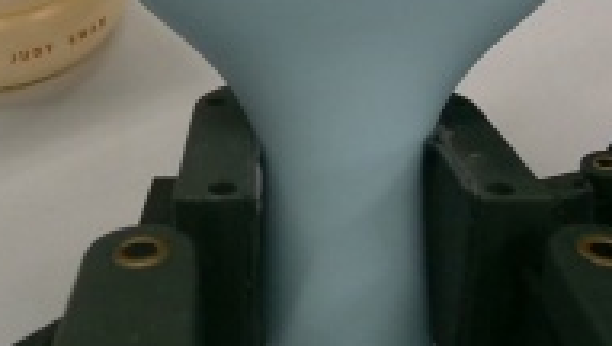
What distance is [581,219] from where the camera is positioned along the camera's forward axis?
5.81 inches

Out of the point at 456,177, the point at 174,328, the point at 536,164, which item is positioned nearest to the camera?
the point at 174,328

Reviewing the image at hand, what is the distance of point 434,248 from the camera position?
9.0 centimetres

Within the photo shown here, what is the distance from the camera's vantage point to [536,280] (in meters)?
0.077

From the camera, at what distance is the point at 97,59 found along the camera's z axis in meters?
0.256

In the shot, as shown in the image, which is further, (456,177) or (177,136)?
(177,136)

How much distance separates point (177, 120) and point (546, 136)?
145 millimetres

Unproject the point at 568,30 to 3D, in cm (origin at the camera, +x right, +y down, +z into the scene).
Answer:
(12.5, -6.8, 33.1)

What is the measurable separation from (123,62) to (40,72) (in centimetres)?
3.5

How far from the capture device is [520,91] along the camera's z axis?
294 mm

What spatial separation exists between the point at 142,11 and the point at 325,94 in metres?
0.210

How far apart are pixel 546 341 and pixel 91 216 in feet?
0.544

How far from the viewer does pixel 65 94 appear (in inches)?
9.52

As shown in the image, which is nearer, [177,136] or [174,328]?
[174,328]

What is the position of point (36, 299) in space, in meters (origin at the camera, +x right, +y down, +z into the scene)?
(-0.075, 0.035, 0.195)

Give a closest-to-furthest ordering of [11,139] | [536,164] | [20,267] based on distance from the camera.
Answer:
[20,267], [11,139], [536,164]

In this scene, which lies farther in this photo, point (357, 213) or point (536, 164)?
point (536, 164)

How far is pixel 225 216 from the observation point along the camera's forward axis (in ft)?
0.251

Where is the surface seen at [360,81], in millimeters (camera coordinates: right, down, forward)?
(7, -12, 87)

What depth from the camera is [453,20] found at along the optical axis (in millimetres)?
87

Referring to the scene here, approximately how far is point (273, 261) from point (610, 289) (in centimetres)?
4.2

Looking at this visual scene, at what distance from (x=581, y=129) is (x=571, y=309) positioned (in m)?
0.240

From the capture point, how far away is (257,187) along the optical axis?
0.264ft
